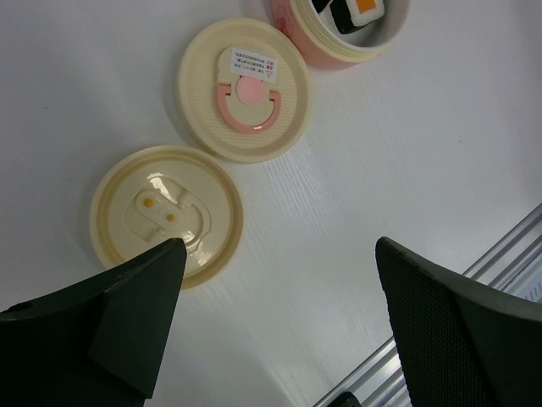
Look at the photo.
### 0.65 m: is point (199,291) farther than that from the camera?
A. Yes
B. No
B.

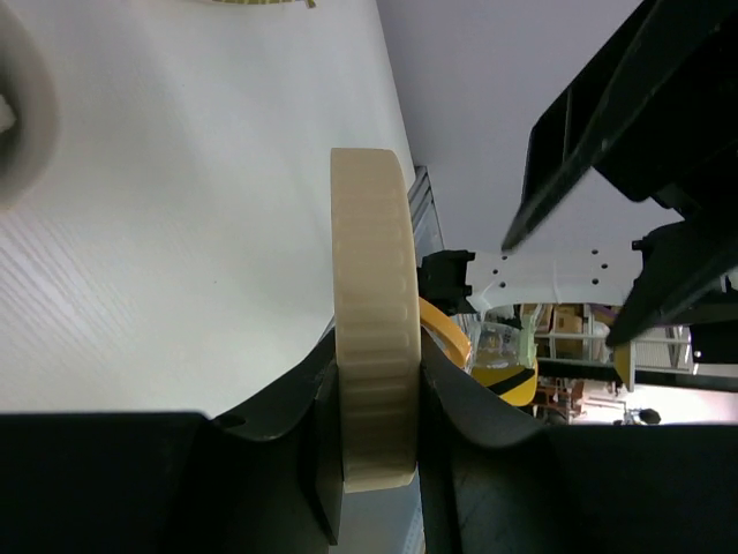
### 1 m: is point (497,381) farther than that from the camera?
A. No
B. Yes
B.

